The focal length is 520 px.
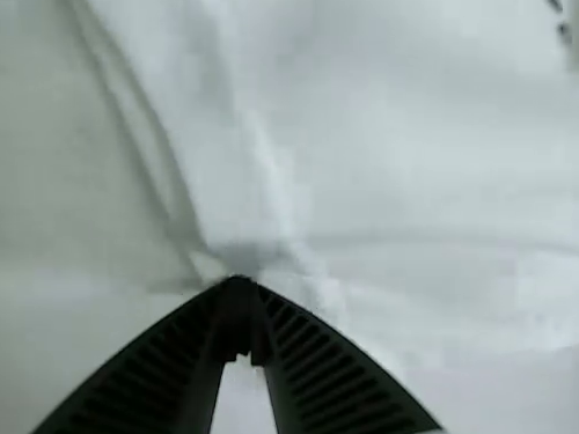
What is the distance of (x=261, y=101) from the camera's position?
102 mm

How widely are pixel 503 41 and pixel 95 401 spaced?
0.326 ft

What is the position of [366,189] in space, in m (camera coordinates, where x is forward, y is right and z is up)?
(0.119, 0.017, 0.006)

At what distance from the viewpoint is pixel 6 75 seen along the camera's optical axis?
93mm

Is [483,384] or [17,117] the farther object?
[483,384]

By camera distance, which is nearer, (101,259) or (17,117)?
(17,117)

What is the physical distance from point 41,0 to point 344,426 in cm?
8.6

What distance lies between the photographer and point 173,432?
0.274 feet

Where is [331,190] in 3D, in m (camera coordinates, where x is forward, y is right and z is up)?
(0.118, 0.009, 0.006)

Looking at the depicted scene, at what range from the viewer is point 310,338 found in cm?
10.8

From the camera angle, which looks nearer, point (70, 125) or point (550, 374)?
point (70, 125)

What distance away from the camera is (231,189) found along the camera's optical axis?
11.3cm

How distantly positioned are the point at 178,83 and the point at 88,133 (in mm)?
21

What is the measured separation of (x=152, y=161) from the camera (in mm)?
106

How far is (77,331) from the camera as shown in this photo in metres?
0.132

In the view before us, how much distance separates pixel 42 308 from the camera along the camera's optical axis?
0.413 feet

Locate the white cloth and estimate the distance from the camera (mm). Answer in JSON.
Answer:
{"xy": [368, 174], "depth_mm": 116}

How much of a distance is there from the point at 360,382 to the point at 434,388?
0.280 ft
